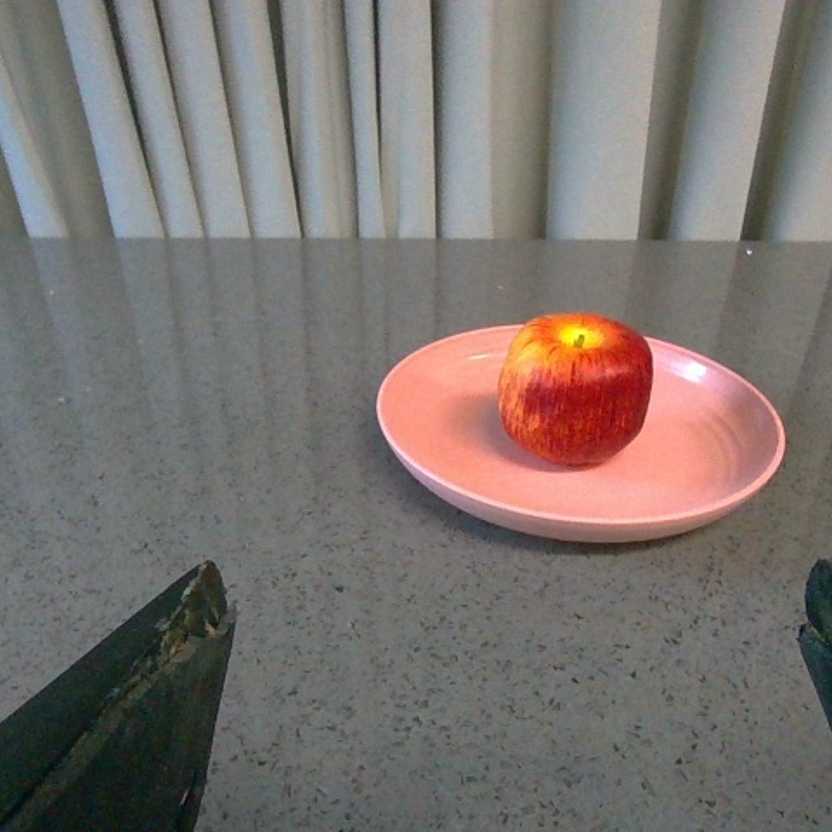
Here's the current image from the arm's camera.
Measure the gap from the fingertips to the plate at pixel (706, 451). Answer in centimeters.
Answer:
Roughly 26.9 cm
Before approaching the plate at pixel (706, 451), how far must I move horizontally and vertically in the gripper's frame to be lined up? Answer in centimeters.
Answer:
Right 12.2 cm; down 11.2 cm
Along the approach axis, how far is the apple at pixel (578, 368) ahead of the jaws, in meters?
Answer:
Roughly 0.189 m
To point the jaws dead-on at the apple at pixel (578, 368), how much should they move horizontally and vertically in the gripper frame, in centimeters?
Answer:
Right 4.9 cm; down 5.6 cm
